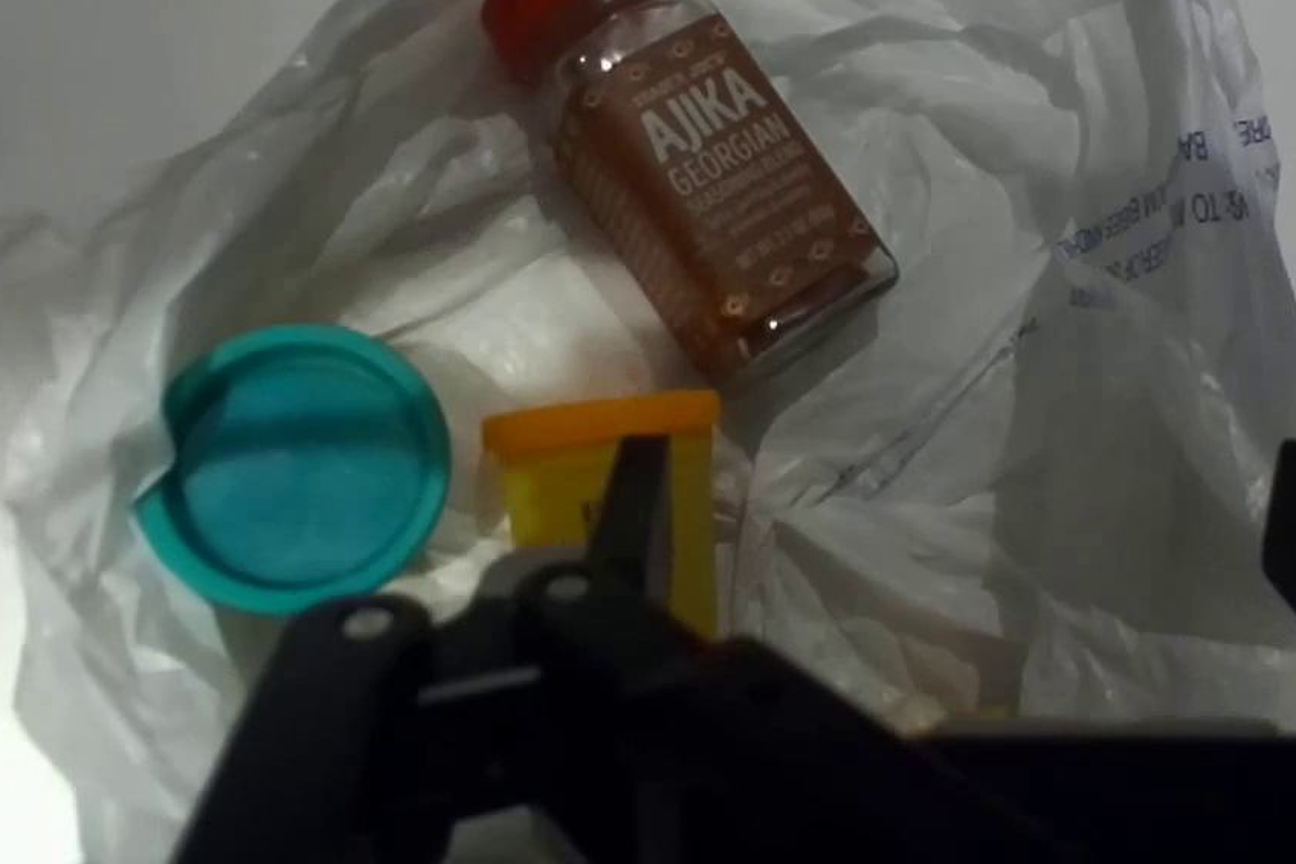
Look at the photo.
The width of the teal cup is 46 millimeters.
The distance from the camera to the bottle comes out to 233 millimeters.
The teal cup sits 192 millimeters from the camera.
